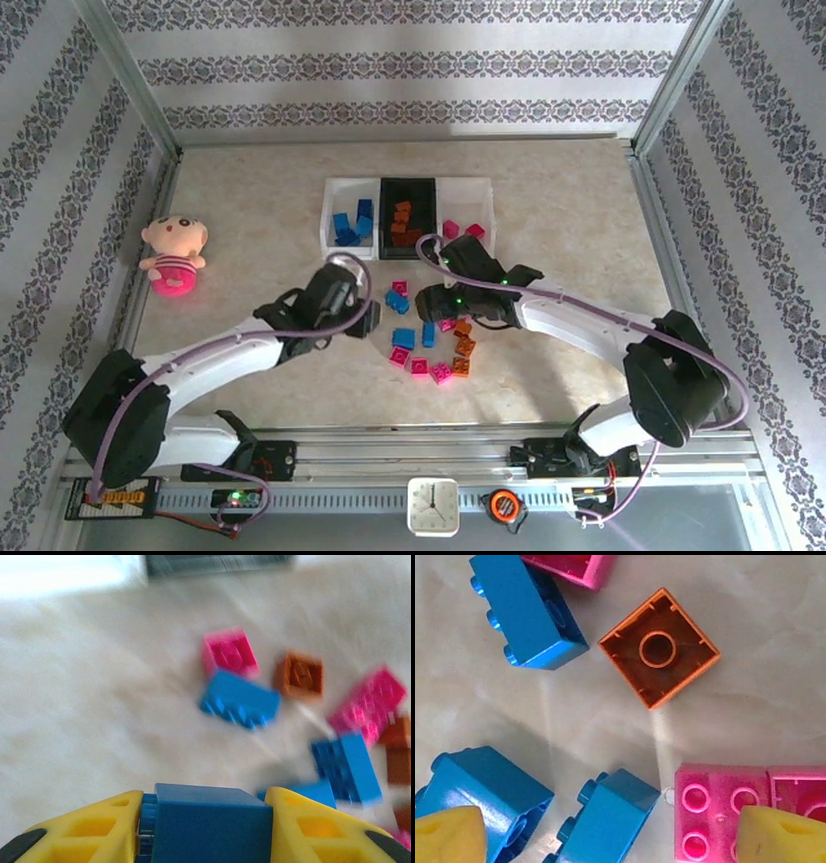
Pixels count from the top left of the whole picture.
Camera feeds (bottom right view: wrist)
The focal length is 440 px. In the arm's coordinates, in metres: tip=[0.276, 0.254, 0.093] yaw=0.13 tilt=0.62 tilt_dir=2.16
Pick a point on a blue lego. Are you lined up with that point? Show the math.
Blue lego: at (592, 844)
Spot straight below the gripper: (672, 772)
Gap right in the picture ≈ -0.023 m
Gap up in the picture ≈ -0.019 m
Picture right, in the arm's axes = (cos(yaw), sin(yaw)) = (cos(0.13), sin(0.13)) = (0.992, 0.130)
Picture up, in the arm's axes = (-sin(yaw), cos(yaw)) = (-0.130, 0.992)
Move = gap right * picture right + gap up * picture up = -0.023 * (0.992, 0.130) + (-0.019) * (-0.130, 0.992) = (-0.020, -0.022) m
Goal = tip + move = (0.276, 0.254) + (-0.020, -0.022) = (0.256, 0.232) m
Distance to move = sqrt((-0.020)^2 + (-0.022)^2) = 0.030 m
Lined up (within 0.02 m)? 0.030 >= 0.02, so no
